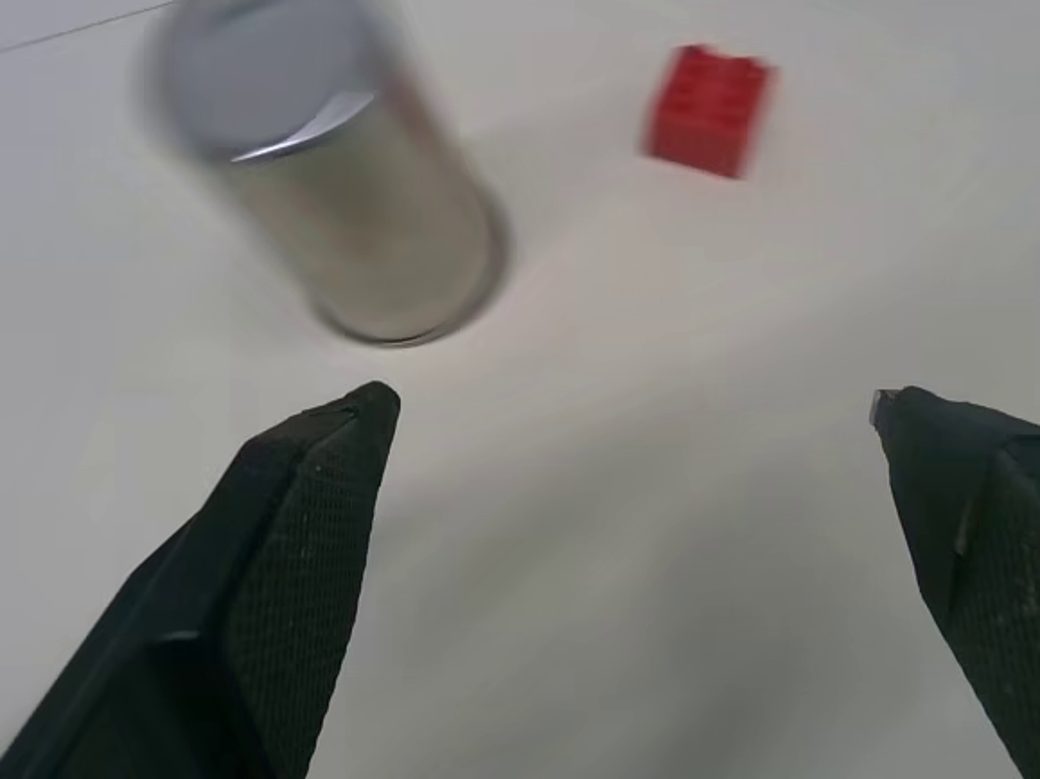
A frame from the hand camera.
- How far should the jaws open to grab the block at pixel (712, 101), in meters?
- 0.031 meters
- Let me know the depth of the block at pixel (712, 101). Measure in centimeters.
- 21.2 centimeters
